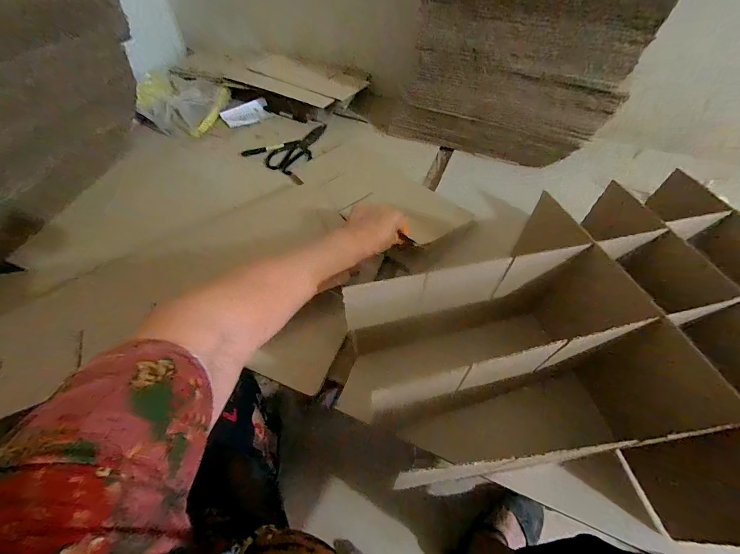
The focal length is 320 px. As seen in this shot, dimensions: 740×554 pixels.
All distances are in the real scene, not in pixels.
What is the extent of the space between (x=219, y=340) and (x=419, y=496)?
628 millimetres

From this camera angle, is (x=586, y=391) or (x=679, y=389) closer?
(x=679, y=389)

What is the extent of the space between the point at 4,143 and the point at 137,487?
1.822 ft

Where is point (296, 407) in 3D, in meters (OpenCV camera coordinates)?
(-0.188, 0.335, 0.808)

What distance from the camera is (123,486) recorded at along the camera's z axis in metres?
0.151

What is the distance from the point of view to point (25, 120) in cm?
45.6

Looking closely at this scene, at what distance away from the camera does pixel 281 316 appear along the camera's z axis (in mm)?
328

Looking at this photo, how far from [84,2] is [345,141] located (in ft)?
1.593

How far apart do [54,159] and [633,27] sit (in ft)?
3.082

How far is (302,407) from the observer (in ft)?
2.653

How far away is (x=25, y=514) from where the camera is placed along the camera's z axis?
12.3 cm

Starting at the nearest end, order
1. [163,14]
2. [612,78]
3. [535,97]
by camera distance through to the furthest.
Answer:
1. [612,78]
2. [535,97]
3. [163,14]

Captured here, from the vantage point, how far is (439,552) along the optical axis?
0.603 metres

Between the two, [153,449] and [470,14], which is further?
[470,14]

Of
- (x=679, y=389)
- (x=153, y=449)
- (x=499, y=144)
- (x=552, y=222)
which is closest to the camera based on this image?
(x=153, y=449)

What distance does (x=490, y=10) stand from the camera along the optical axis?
20.77 inches

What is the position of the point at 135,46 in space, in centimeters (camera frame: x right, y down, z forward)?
(-55.4, -54.6, 74.6)

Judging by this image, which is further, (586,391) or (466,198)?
(466,198)

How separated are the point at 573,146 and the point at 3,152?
0.921 metres

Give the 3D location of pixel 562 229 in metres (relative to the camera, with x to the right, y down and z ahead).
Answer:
(0.240, -0.060, 0.393)

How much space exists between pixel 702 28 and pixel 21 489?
101.3cm

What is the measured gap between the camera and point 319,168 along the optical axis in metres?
0.676

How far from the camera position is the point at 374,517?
2.204 ft
